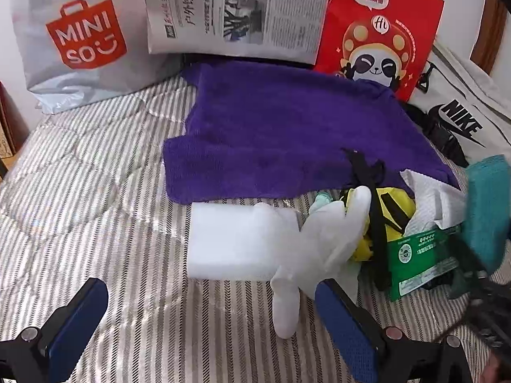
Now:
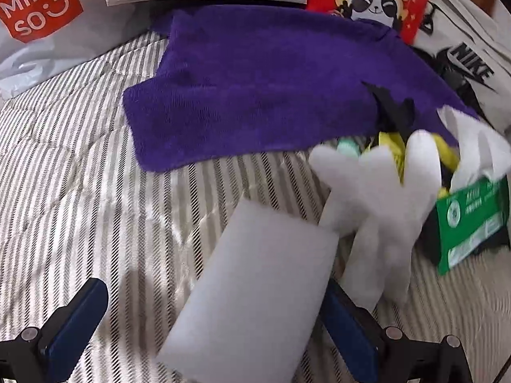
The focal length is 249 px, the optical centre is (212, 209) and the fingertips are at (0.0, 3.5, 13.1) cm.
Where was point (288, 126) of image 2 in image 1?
[279, 180]
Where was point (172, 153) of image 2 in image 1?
[193, 191]
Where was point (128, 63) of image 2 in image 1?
[160, 105]
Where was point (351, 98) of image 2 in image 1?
[330, 160]
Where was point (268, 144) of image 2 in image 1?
[263, 192]
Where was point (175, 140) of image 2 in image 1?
[197, 182]
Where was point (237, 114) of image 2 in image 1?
[243, 167]
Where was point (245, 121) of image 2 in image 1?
[249, 172]
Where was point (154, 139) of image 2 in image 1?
[182, 179]
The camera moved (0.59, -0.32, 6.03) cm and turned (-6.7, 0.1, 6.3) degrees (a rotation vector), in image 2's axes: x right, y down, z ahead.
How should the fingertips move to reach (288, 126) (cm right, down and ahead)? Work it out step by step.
Match in image 1: (279, 180)
Lens distortion: too large to triangulate
Estimated depth ≈ 14.8 cm
Right of the camera ≈ 4.9 cm
Down from the camera ≈ -5.3 cm
From the fingertips = (right, down, depth) - fingertips = (4.9, -5.3, 14.8) - (0.0, 3.5, 13.1) = (4.9, -8.8, 1.7) cm
Would closing now pinch that exact spot? no
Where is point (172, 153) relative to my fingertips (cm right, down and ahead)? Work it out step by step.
Match in image 1: (193, 191)
Lens distortion: too large to triangulate
Estimated depth ≈ 15.3 cm
Right of the camera = (x - centre x) × depth / focal length = (172 - 212) × 15.3 / 249 = -2.5 cm
Down from the camera = (y - centre y) × depth / focal length = (153 - 209) × 15.3 / 249 = -3.4 cm
From the fingertips = (right, down, depth) - fingertips = (-2.5, -3.4, 15.3) - (0.0, 3.5, 13.1) = (-2.5, -6.9, 2.2) cm
Would closing now pinch that exact spot? no
